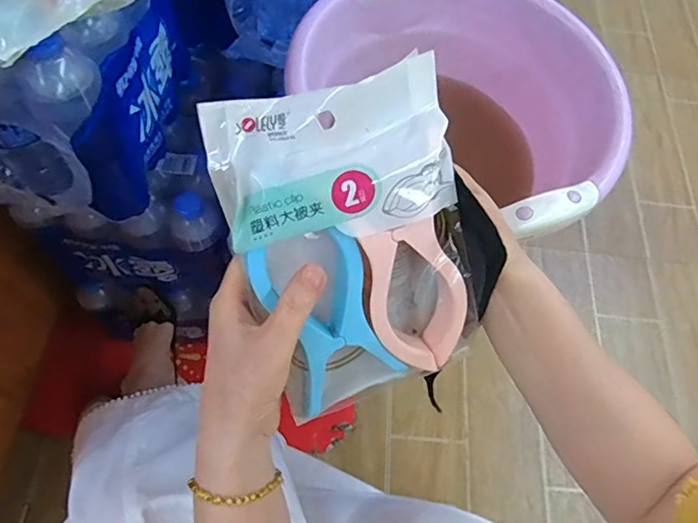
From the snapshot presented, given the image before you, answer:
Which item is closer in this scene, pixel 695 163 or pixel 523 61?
pixel 523 61

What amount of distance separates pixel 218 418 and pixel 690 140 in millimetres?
1512

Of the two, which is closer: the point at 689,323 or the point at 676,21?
the point at 689,323

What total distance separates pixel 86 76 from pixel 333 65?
261 mm

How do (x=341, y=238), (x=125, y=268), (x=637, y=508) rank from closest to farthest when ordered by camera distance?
(x=341, y=238) → (x=637, y=508) → (x=125, y=268)

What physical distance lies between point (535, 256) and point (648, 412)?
82.9cm

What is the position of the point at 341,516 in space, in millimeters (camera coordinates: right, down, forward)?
(-7, 232, 465)

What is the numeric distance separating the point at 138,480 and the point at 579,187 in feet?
1.493

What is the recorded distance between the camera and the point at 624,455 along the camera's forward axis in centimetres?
36.2

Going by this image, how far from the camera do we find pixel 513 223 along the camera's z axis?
439mm

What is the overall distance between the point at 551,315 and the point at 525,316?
1.8 centimetres

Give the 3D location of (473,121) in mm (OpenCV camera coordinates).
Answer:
(162, -182, 661)

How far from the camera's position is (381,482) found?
3.103ft

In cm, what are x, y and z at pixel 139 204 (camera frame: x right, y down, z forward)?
(-23.1, -6.2, 56.3)

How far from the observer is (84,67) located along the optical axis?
41.5 centimetres

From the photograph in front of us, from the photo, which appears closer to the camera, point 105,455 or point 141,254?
point 105,455

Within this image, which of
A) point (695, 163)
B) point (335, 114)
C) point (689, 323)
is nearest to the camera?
point (335, 114)

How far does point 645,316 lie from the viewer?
116.0 centimetres

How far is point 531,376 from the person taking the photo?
1.178 ft

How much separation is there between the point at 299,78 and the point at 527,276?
293 millimetres

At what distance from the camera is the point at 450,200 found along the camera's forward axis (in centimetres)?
29.6

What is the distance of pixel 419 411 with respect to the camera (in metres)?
0.985

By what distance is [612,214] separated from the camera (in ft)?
4.029
